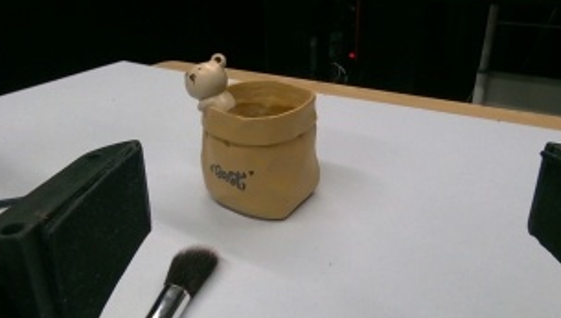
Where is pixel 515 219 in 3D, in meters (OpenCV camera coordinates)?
(0.155, 0.040, 0.256)

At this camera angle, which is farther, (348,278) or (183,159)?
(183,159)

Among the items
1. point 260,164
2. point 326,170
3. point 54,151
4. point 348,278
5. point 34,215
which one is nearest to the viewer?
point 34,215

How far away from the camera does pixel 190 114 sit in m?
0.46

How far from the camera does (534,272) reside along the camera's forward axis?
214 millimetres

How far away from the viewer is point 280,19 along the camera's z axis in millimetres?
1478

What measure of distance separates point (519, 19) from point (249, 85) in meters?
1.48

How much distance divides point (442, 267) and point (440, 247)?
0.056 ft

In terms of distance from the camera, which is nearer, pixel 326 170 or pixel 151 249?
pixel 151 249

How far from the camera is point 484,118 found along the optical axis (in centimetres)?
44.9

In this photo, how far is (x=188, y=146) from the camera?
1.281 ft

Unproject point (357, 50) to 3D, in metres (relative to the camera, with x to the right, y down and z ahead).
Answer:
(0.390, -0.546, 1.969)

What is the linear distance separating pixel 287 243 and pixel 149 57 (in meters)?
1.25

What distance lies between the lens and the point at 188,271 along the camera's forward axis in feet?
0.72

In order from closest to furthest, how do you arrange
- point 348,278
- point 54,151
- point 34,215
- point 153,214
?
point 34,215 → point 348,278 → point 153,214 → point 54,151

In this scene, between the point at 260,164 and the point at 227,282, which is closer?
the point at 227,282

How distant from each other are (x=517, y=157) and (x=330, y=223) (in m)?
0.19

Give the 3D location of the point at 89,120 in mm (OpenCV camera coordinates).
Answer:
(-216, -44, 463)

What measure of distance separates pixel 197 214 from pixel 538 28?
1.55 meters

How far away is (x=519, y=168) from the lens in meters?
0.31

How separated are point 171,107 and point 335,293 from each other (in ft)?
1.12

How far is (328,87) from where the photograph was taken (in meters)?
0.58

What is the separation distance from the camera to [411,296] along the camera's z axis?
20.8 centimetres
